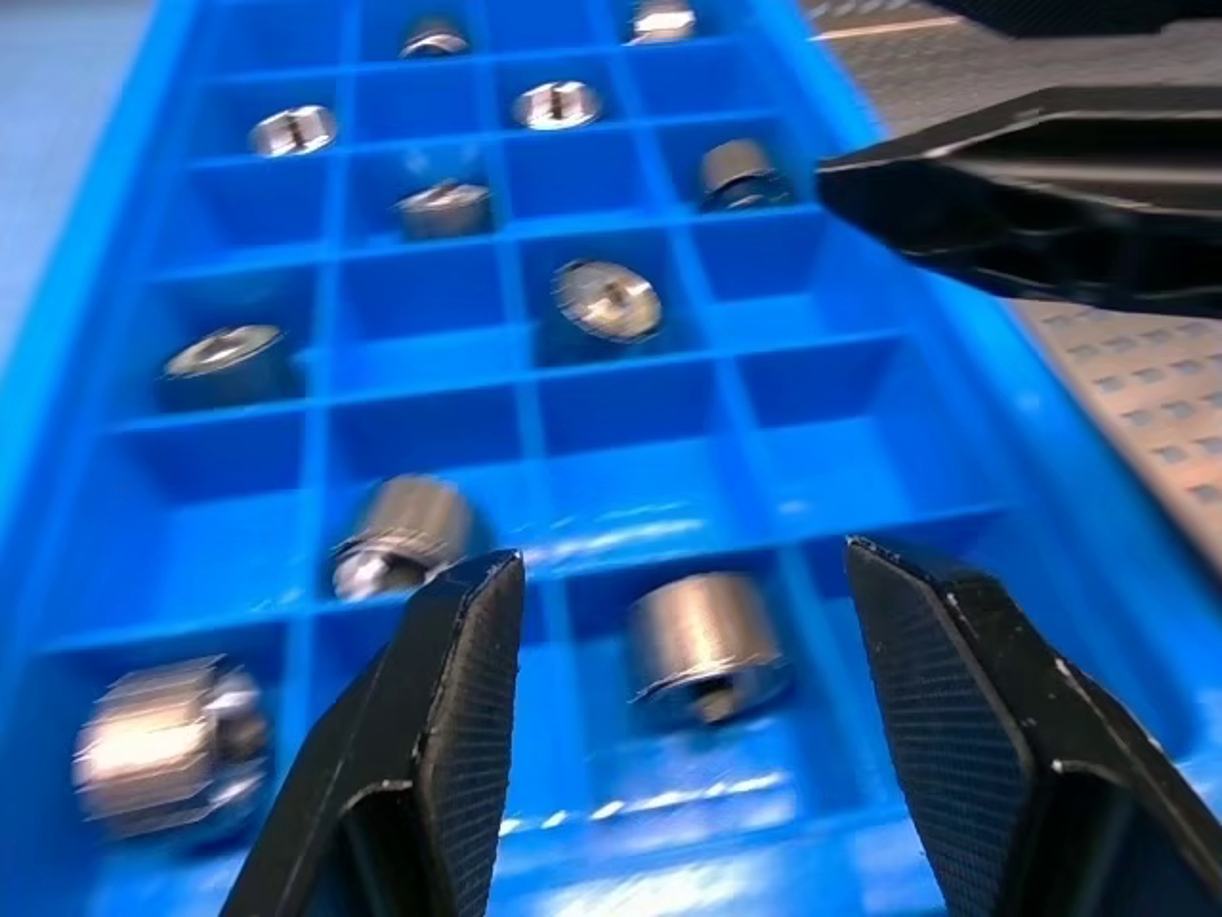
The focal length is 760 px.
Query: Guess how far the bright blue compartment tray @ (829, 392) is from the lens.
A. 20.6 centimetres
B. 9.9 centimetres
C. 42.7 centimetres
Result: A.
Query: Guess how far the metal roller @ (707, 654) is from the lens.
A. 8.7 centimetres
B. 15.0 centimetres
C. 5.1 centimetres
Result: B.
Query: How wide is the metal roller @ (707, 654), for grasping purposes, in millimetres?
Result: 30 millimetres
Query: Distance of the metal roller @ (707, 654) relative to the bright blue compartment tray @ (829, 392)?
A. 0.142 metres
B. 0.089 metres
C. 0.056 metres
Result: B.
